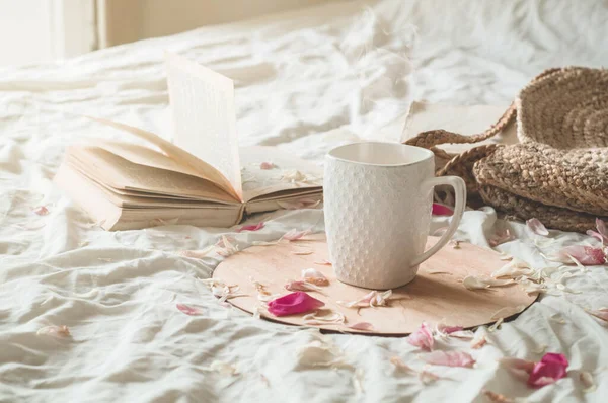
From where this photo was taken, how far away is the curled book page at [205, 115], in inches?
42.6 in
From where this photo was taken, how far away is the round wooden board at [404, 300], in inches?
34.2 in
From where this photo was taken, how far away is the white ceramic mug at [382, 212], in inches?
34.2 in
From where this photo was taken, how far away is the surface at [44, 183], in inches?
43.9 in
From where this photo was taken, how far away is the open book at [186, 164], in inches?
42.0 in
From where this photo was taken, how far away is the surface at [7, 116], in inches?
52.5 in
